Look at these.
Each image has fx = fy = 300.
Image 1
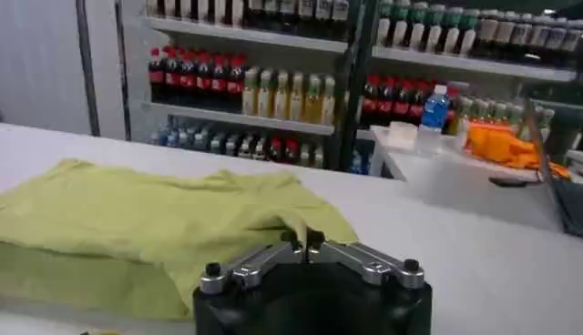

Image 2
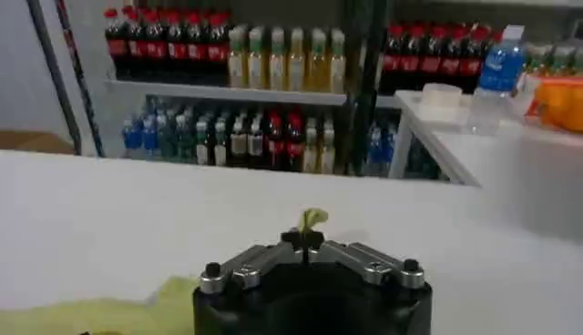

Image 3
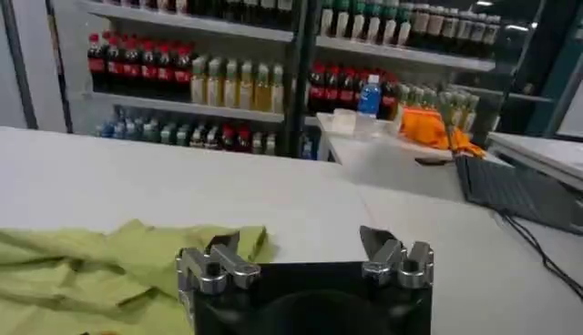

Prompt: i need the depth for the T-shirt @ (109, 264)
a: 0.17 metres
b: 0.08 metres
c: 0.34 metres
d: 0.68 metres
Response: c

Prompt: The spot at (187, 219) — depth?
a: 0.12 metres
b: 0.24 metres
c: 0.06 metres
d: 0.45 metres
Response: d

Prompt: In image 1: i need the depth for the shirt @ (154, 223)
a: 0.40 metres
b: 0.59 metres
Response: a

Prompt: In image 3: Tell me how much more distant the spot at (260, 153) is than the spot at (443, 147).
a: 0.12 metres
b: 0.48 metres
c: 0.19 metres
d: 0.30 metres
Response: b

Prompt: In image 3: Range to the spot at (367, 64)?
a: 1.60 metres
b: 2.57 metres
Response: a

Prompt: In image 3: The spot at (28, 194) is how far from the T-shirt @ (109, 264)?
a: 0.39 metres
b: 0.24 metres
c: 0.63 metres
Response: b

